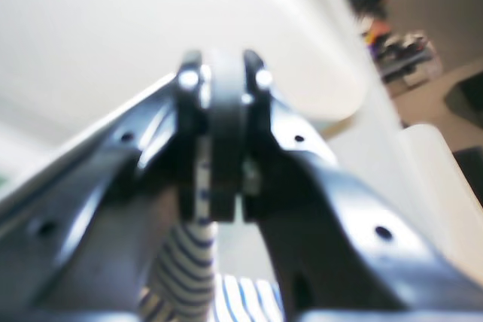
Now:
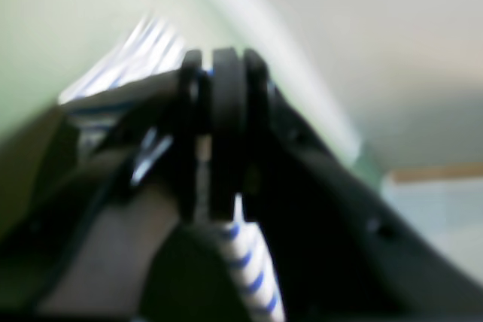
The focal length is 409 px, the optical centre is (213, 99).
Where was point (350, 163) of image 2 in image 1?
hidden
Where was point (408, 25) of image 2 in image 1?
[105, 102]
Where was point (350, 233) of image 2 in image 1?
on the gripper
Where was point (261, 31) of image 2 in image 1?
out of view
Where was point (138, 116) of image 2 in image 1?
on the gripper
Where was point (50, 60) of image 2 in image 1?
out of view
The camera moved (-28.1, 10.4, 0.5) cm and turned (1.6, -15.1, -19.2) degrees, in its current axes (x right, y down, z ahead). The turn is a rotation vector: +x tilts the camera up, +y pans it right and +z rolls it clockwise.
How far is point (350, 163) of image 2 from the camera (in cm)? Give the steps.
Match in image 1: hidden, so can't triangulate
Depth ≈ 72.6 cm
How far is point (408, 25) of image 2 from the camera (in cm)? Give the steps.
Match in image 1: (105, 102)
Lens distortion: small
Corrected for the turn = (105, 102) rotated by (-1.6, 15.1, 19.2) degrees = (216, 96)
Disparity in x = 216 - 408 = -192 px
Pixels from centre = 216 - 213 = 3 px
Depth = (focal length * move right - pixels from centre * move ahead) / disparity = (409 * (-28.1) - 3 * 0.5) / (-192) = (-11492.9 - 1.5) / (-192) = -11494.4 / (-192) = 59.9 cm
